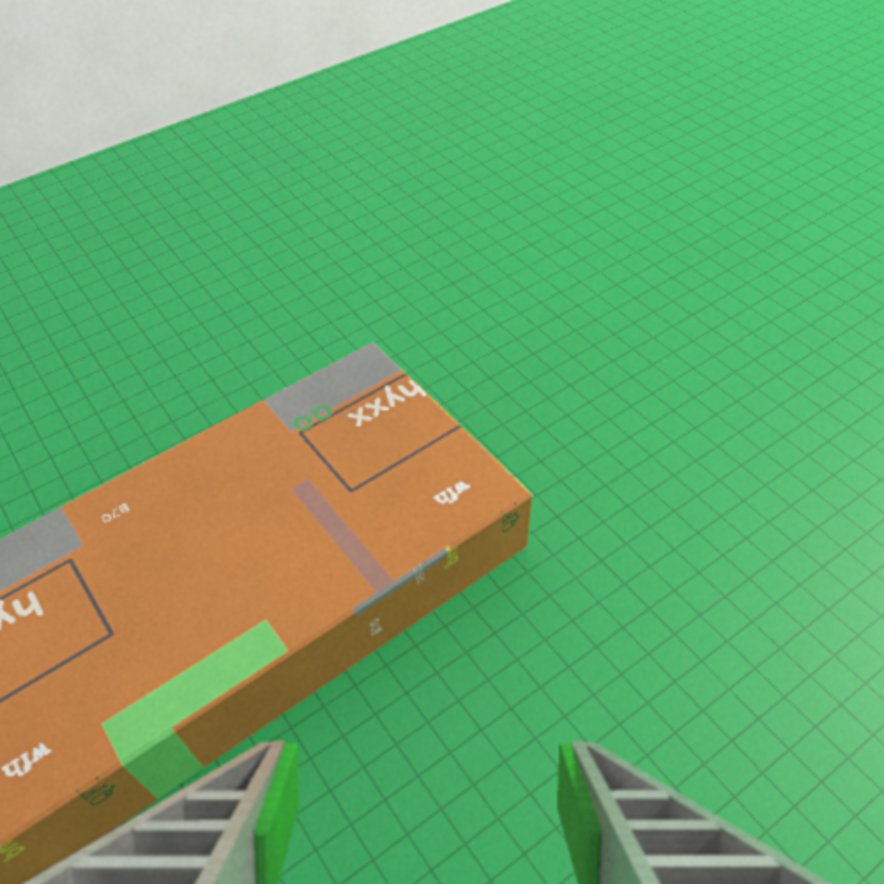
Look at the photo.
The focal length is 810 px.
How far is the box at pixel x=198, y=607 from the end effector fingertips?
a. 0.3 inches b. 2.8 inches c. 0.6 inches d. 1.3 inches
b
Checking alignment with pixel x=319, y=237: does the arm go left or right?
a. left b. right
a
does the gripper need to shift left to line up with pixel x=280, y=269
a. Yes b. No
a
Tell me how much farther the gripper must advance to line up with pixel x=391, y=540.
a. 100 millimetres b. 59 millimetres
b
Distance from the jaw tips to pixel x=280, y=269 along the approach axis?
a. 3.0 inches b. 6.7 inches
b
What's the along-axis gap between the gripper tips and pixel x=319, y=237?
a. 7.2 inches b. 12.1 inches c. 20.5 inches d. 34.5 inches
a
